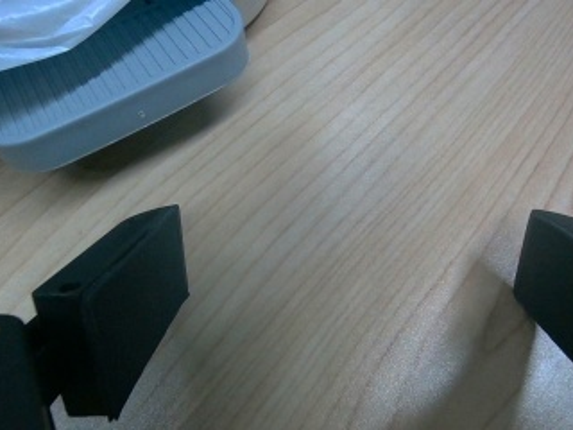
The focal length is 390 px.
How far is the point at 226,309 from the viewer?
98 mm

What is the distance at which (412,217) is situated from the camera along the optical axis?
0.11m

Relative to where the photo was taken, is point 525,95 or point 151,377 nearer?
point 151,377

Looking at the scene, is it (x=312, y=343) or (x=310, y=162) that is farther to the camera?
(x=310, y=162)

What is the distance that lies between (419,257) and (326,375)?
0.04 m

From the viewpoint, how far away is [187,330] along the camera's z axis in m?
0.10

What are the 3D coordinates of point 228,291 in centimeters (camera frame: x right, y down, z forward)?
(-1.5, 1.9, 10.0)

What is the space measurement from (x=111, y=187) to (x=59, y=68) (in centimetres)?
3.4

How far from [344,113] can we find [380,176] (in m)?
0.03

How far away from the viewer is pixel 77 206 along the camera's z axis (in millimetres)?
115

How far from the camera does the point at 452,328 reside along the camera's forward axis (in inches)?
3.62

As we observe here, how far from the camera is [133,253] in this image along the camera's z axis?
71mm

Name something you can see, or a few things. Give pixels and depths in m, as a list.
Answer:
- grey foot pedal [104, 85]: 0.092 m

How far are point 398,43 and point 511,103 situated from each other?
1.73 inches

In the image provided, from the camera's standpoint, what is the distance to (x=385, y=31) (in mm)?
139

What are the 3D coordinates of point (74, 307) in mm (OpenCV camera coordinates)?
(-31, 13, 59)

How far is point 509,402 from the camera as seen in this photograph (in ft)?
0.28
